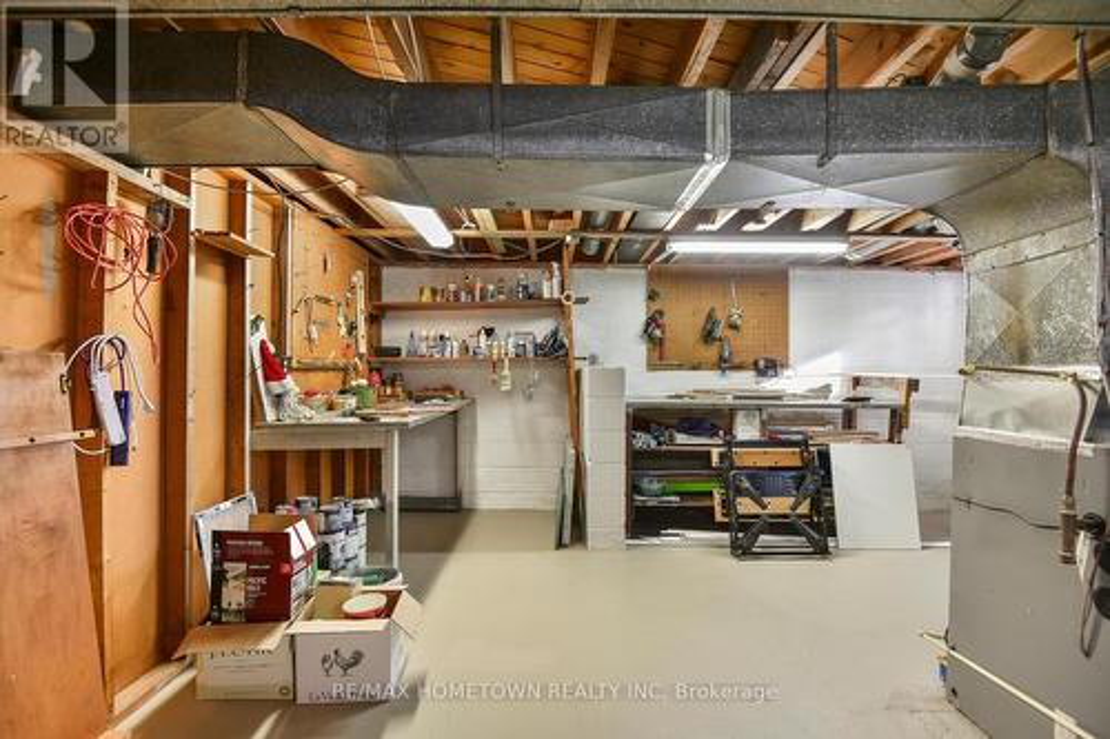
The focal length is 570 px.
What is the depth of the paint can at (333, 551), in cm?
288.3
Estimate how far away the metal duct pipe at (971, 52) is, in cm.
185.0
